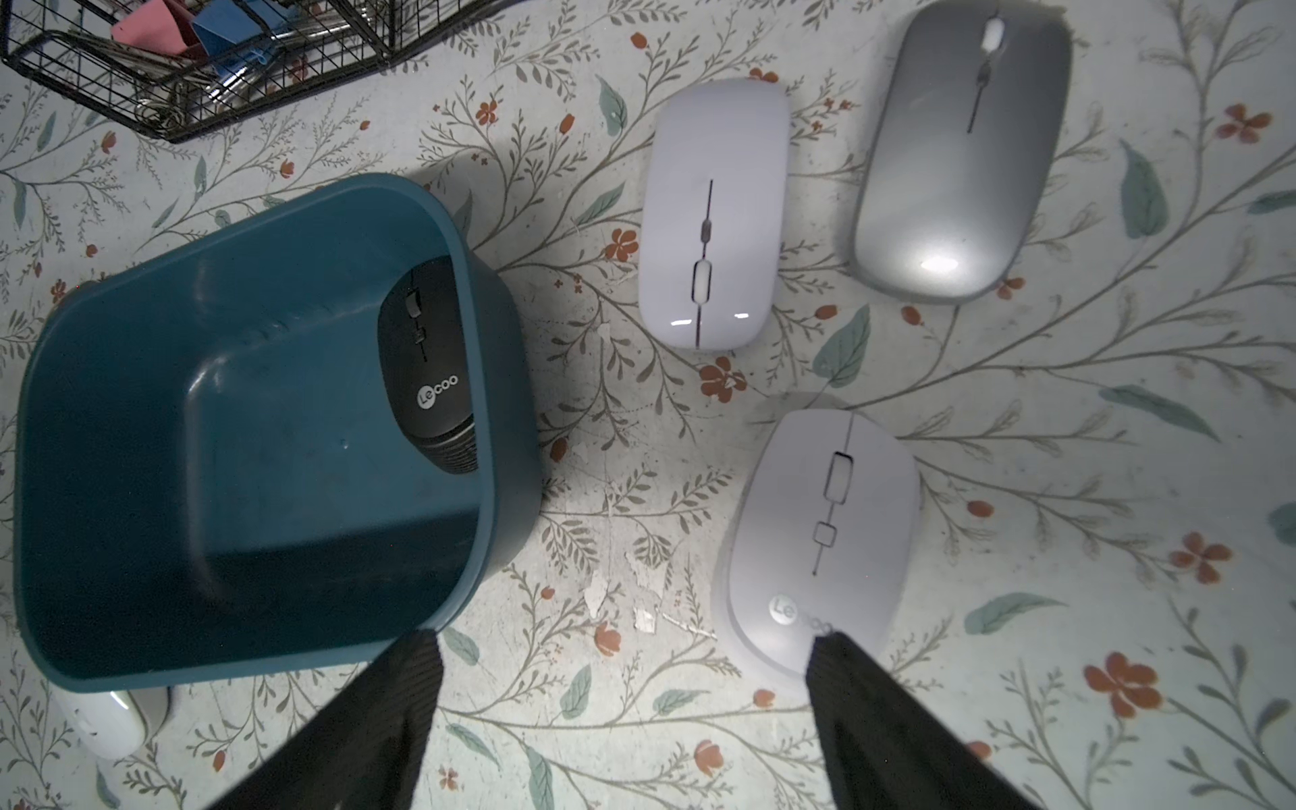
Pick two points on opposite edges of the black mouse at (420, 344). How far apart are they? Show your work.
True span: about 8.2 cm
Opposite edges: (411, 270), (437, 465)
Span in the image = sqrt((437 - 411)^2 + (465 - 270)^2) = 197 px
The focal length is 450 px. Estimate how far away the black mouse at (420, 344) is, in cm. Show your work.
Depth = focal length * true span / span in the image = 450 * 8.2 / 197 = 18.7 cm
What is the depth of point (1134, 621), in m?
0.155
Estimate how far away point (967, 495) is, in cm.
17.1
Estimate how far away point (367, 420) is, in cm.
24.1
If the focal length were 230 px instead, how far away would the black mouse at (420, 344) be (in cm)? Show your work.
Depth = focal length * true span / span in the image = 230 * 8.2 / 197 = 9.6 cm
